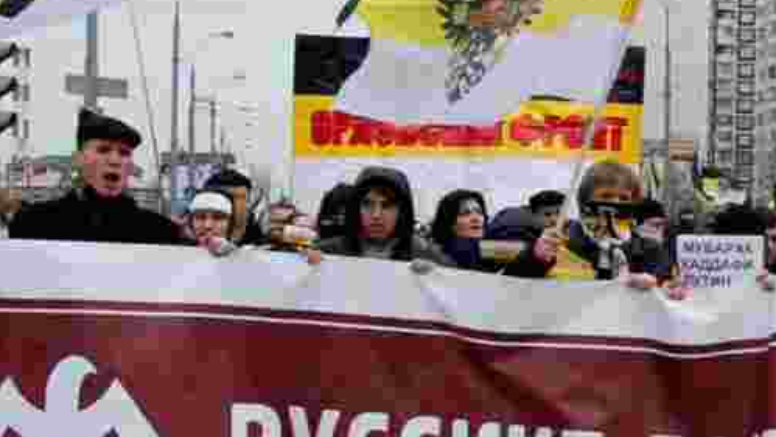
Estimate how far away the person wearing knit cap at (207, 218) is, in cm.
1046.1
